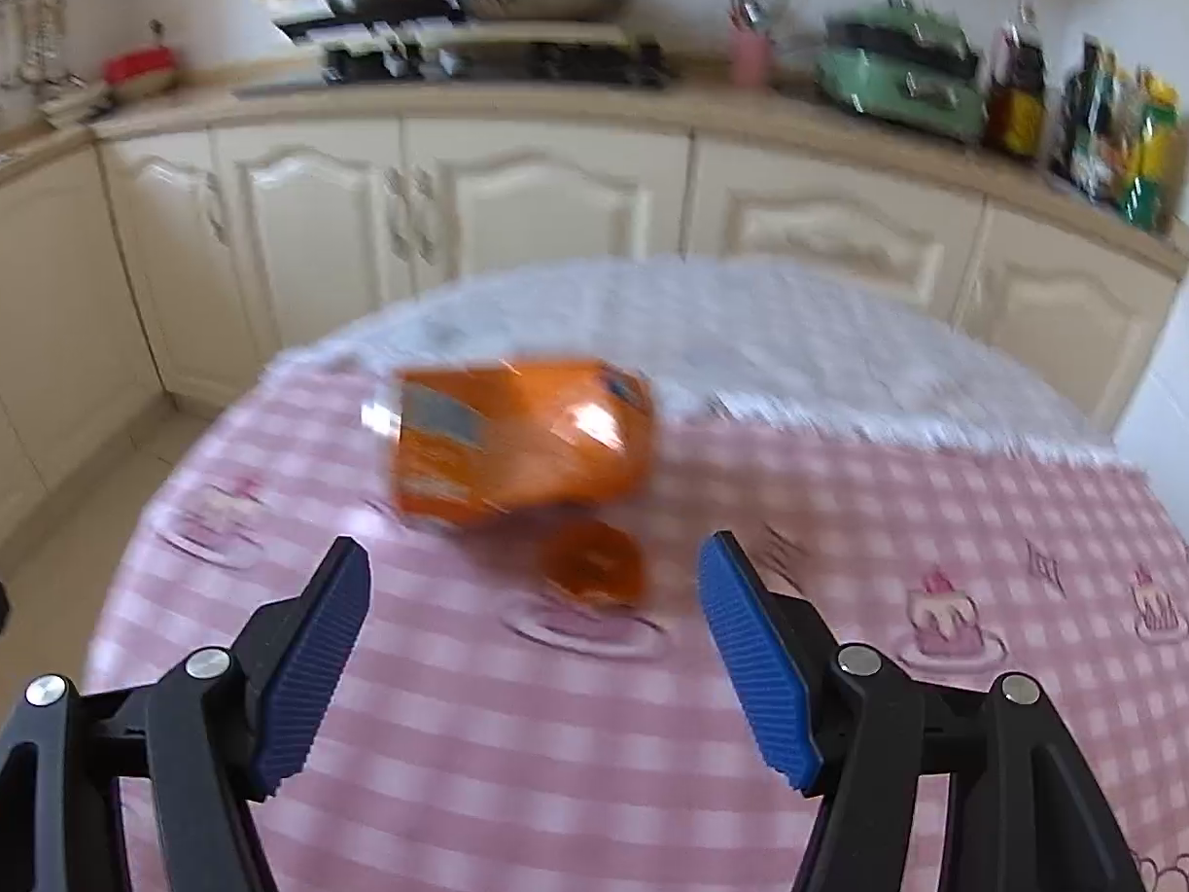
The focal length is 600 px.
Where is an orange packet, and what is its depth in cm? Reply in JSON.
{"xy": [494, 442], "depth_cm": 21.7}
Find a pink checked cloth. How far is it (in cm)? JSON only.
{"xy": [538, 837], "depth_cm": 13.5}
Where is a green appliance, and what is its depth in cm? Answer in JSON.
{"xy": [905, 64], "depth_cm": 62.7}
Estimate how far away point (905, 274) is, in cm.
68.3
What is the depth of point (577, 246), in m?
0.824
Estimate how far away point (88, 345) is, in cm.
110.6
